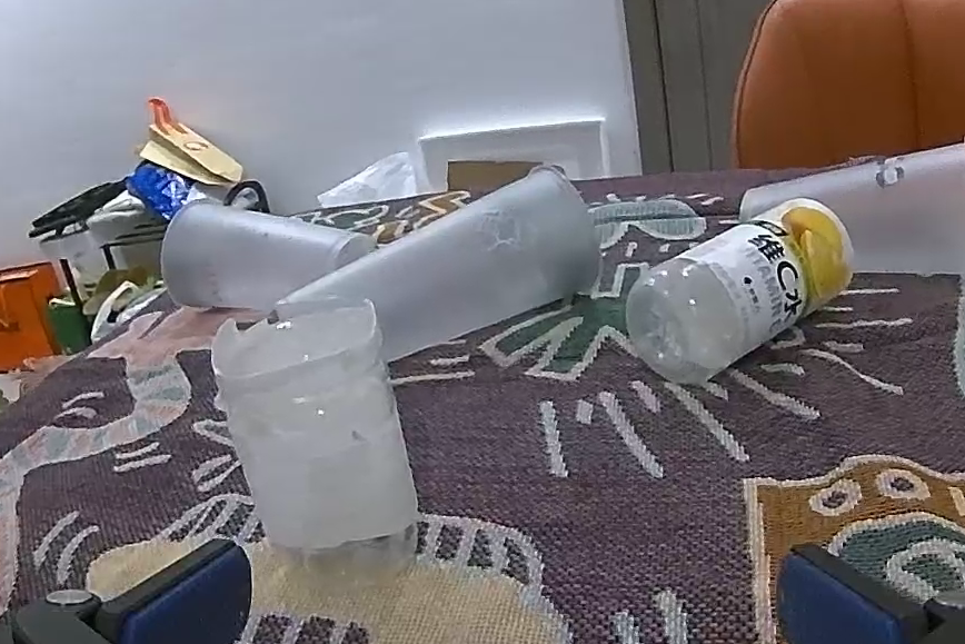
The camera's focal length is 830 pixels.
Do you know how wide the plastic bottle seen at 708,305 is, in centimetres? About 5.9cm.
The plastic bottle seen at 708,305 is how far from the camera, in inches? About 15.3in from the camera.
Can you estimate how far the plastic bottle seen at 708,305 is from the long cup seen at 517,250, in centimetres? I'd say 13.1cm.
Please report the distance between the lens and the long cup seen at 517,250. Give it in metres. Around 0.477m.
